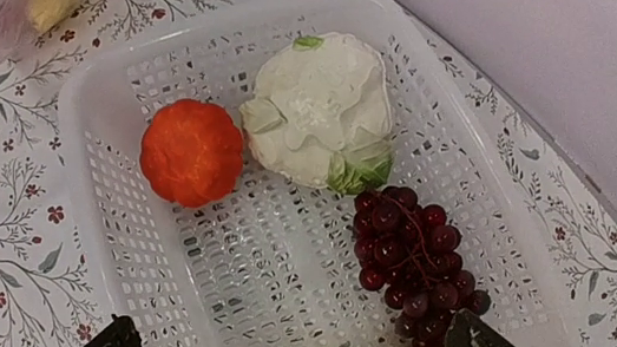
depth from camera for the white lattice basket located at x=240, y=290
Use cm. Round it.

30 cm.

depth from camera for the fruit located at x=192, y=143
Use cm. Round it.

27 cm.

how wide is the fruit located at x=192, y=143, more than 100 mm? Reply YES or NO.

NO.

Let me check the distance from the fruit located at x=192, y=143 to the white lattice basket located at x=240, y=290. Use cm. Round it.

12 cm.

